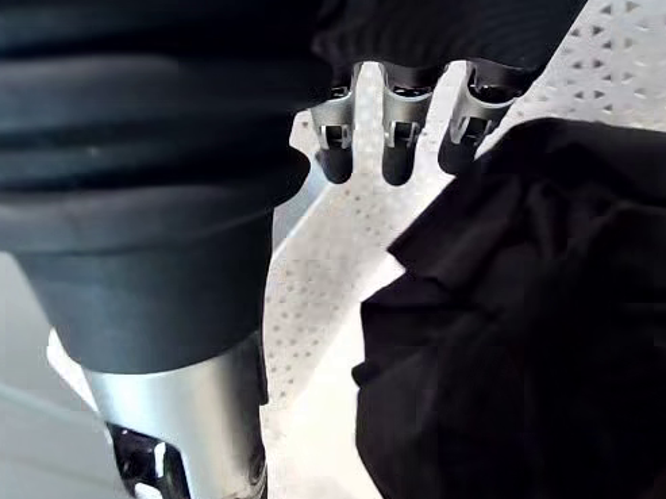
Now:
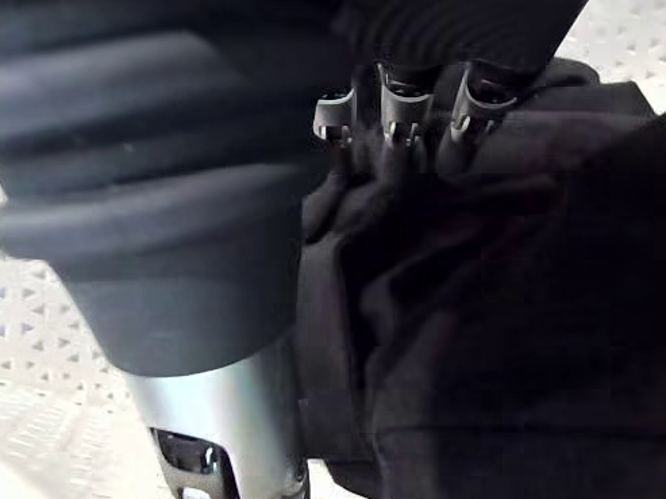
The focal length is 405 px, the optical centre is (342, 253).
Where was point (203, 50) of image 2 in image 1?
on the gripper
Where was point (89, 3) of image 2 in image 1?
on the gripper
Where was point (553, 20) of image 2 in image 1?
on the gripper
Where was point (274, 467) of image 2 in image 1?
on the gripper
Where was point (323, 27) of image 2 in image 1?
on the gripper
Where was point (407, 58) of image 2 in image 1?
on the gripper
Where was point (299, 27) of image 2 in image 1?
on the gripper
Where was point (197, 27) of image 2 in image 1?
on the gripper
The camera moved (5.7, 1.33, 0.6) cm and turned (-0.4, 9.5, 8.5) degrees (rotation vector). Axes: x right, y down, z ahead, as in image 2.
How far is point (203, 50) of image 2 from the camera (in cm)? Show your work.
Same point in image 1: it moves with the camera, so can't triangulate
Estimated depth ≈ 4.2 cm
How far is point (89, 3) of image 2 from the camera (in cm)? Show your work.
Same point in image 1: it moves with the camera, so can't triangulate
Estimated depth ≈ 3.6 cm
